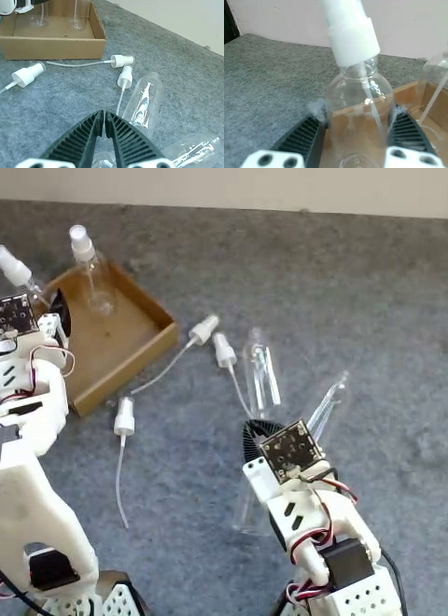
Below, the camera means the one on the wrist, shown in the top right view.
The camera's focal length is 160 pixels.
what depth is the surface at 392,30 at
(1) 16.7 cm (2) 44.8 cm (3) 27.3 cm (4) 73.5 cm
(3)
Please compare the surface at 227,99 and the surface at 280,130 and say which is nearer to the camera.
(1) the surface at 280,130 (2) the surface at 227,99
(1)
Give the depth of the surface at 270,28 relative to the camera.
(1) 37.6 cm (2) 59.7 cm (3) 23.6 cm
(1)
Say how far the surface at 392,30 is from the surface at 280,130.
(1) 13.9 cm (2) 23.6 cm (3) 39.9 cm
(2)
